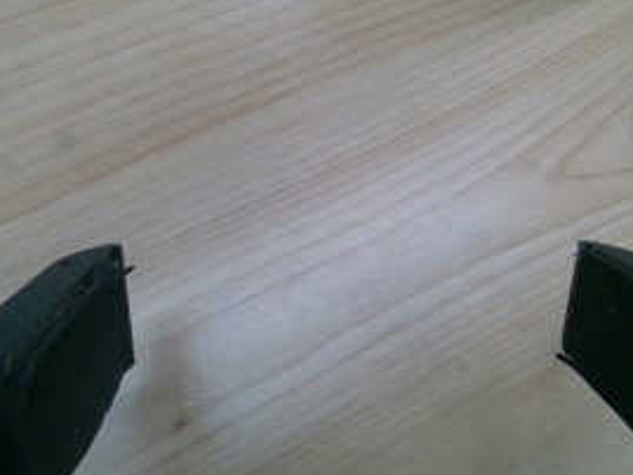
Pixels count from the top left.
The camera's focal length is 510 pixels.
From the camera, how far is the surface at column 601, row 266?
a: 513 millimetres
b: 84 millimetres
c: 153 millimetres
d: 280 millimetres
b
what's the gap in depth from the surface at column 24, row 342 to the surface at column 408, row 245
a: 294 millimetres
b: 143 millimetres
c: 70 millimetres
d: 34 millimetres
c
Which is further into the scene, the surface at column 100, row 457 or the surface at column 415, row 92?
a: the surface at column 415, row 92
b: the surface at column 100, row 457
a
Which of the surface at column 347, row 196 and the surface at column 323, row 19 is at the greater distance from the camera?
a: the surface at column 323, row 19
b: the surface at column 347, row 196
a
